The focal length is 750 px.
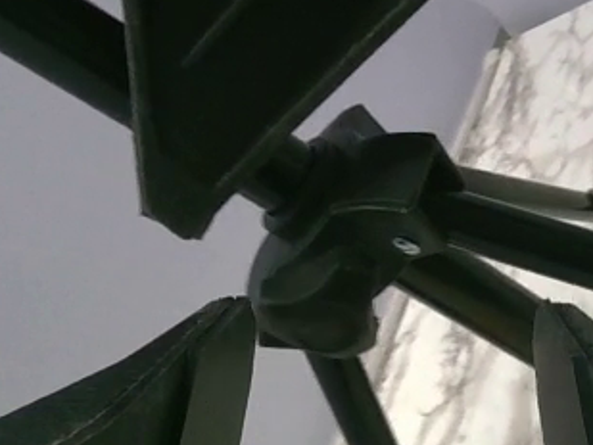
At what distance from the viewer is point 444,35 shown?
787 mm

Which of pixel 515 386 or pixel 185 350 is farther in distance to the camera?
pixel 515 386

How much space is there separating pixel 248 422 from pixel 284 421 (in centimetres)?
3.3

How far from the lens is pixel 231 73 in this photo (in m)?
0.153

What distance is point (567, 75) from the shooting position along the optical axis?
2.100 feet

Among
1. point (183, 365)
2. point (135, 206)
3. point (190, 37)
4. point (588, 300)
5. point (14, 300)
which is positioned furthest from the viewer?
point (135, 206)

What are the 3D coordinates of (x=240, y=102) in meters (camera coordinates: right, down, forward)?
(-0.011, -0.024, 0.156)

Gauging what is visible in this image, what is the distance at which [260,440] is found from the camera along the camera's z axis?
2.089 feet

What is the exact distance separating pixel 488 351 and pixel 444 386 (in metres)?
0.049

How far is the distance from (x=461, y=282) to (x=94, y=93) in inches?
3.89

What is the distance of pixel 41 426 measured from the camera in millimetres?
89

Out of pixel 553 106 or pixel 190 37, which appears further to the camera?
pixel 553 106

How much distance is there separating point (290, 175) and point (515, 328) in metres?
0.077

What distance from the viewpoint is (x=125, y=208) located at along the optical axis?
0.609 metres

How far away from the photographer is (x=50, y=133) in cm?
59.2

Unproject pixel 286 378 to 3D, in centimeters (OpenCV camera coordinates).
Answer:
(-0.7, 13.4, 65.4)

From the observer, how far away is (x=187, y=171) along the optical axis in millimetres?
162

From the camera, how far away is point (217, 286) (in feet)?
2.082

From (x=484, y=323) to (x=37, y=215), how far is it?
17.59 inches

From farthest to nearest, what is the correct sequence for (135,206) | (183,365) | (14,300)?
1. (135,206)
2. (14,300)
3. (183,365)

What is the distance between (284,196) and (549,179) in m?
0.456

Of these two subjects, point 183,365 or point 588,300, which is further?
point 588,300

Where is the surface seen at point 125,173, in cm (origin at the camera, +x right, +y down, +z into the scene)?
(-13.0, -3.8, 61.3)
